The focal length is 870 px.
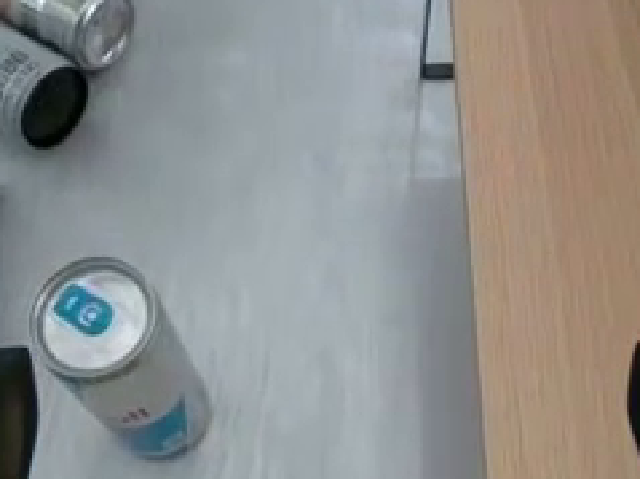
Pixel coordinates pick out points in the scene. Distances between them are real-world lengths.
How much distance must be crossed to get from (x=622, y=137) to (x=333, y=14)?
10.80 inches

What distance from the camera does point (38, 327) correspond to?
33.5cm

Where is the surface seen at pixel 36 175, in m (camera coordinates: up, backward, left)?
(0.040, -0.523, 0.176)

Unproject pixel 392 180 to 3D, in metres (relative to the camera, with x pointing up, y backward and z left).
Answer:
(0.034, -0.513, -0.041)

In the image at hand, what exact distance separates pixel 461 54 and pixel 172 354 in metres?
0.175

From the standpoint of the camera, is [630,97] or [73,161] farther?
[73,161]

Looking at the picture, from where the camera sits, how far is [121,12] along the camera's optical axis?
1.759 ft

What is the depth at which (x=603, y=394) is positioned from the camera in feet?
0.984

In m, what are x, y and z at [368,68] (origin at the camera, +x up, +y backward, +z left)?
(0.108, -0.552, -0.029)

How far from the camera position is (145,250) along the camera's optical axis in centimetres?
49.8

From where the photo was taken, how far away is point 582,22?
37.3cm

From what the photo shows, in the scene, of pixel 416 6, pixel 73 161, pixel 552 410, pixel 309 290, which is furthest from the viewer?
pixel 416 6

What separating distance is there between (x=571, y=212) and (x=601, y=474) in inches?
3.83

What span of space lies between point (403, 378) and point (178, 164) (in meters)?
0.187

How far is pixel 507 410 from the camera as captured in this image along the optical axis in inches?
11.75

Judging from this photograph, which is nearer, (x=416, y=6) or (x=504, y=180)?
(x=504, y=180)

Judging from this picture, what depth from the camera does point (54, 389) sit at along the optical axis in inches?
18.07

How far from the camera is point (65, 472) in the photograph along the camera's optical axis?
43.9 cm

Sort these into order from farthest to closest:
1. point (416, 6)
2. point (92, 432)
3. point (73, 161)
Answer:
point (416, 6) → point (73, 161) → point (92, 432)

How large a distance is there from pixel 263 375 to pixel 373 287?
3.06 inches

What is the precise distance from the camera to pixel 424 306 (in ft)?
1.562

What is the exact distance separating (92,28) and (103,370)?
270mm

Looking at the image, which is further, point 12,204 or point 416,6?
point 416,6
